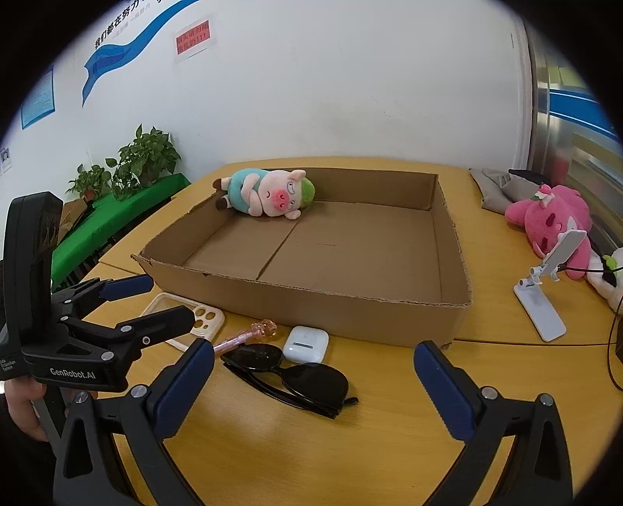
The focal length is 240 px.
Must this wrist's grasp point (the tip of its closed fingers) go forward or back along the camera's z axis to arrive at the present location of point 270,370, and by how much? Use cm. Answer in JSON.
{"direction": "forward", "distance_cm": 8.2}

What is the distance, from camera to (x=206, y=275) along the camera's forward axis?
24.5 centimetres

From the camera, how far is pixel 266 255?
387mm

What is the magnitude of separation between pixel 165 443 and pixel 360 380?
0.723 ft

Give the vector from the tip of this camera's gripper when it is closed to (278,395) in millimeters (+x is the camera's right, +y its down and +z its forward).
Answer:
(-35, 88, 84)

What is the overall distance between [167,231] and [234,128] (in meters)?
0.836

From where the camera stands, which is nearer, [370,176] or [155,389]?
[155,389]

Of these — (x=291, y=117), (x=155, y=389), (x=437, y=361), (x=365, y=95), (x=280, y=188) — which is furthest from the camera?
(x=291, y=117)

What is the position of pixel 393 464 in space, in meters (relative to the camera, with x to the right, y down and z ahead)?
(0.069, 0.168, 0.146)

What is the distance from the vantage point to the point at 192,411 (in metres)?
0.198

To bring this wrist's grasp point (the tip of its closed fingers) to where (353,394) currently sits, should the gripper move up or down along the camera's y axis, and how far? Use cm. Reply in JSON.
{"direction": "down", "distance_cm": 8.5}

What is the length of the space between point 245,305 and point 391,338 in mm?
167

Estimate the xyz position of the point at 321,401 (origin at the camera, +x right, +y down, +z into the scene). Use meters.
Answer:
(0.007, 0.113, 0.183)

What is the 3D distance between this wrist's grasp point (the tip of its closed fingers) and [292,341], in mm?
123

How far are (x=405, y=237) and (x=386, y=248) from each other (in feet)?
0.167

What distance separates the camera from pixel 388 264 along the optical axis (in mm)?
341

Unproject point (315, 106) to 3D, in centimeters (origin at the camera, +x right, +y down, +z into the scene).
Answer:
(0.8, -64.8, 79.1)

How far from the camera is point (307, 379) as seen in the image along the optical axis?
0.203 m

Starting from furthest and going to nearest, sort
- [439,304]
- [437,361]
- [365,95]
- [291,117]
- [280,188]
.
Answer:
[291,117], [365,95], [280,188], [439,304], [437,361]

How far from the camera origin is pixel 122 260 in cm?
46.0

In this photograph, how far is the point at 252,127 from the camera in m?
0.917

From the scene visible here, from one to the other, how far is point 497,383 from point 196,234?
0.529 meters

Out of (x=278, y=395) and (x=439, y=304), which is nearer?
(x=439, y=304)

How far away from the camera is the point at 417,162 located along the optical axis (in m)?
0.790

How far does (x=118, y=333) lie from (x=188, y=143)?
4.325ft

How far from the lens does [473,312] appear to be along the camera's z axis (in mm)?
257

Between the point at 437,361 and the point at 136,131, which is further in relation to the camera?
the point at 136,131
